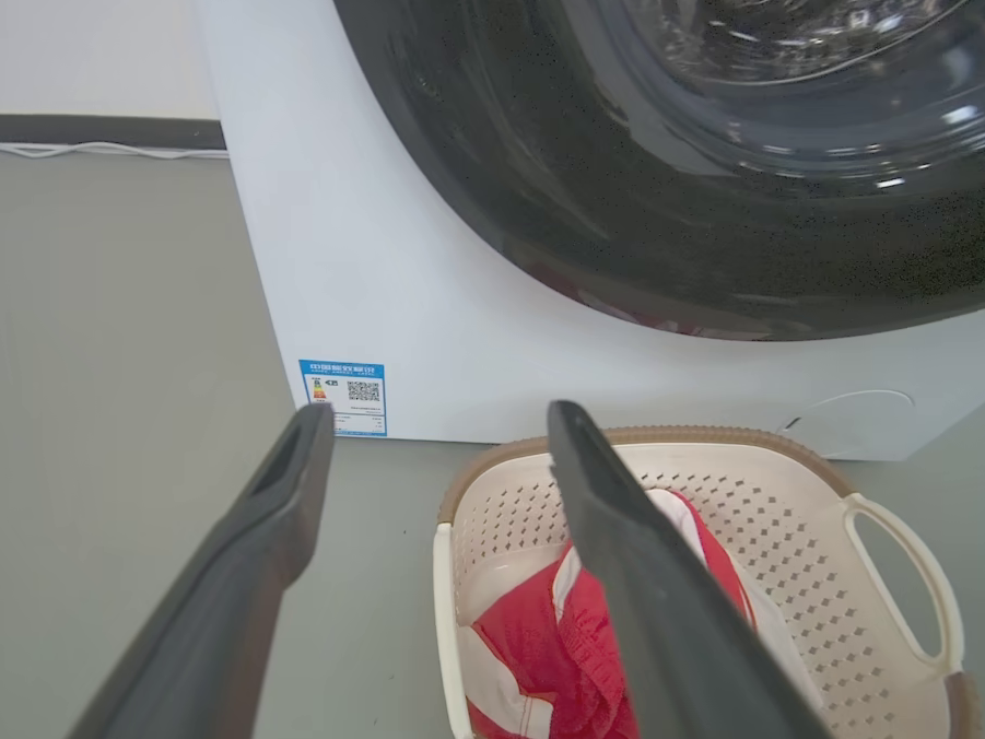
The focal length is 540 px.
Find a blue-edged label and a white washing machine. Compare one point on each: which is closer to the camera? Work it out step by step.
Blue-edged label: at (343, 385), depth ~ 44.1 cm
White washing machine: at (707, 194), depth ~ 27.1 cm
Depths: 27.1 < 44.1
Closer: white washing machine
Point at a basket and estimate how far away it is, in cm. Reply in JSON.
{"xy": [781, 505], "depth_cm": 39.2}
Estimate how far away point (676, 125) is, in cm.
26.0
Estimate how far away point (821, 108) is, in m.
0.269
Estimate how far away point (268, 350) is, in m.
0.593
